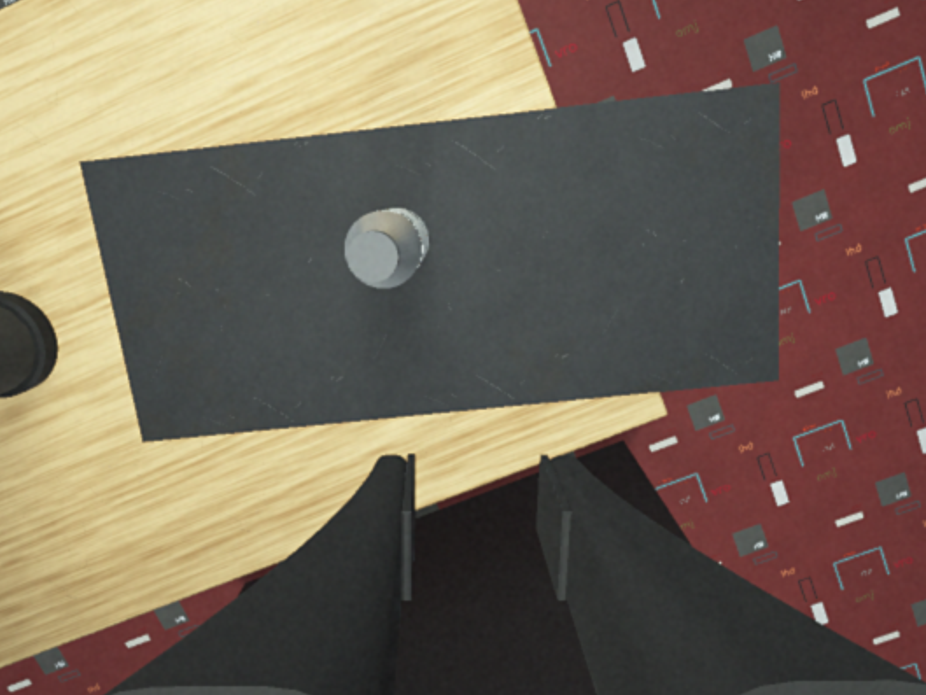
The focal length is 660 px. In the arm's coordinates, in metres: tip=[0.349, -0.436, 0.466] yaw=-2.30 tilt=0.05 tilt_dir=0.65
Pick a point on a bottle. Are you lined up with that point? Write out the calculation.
Bottle: pixel (382, 251)
Spot straight below the gripper: (467, 271)
Offset right in the picture ≈ -0.052 m
Offset up in the picture ≈ 0.030 m
Picture right, in the arm's axes = (cos(yaw), sin(yaw)) = (cos(-2.30), sin(-2.30)) = (-0.666, -0.746)
Picture up, in the arm's axes = (-sin(yaw), cos(yaw)) = (0.746, -0.666)
Move = offset right * picture right + offset up * picture up = -0.052 * (-0.666, -0.746) + 0.030 * (0.746, -0.666) = (0.057, 0.019) m
Goal = tip + move = (0.349, -0.436) + (0.057, 0.019) = (0.406, -0.417) m
Distance to move = sqrt(0.057^2 + 0.019^2) = 0.060 m
Lined up (within 0.02 m)? 0.060 >= 0.02, so no
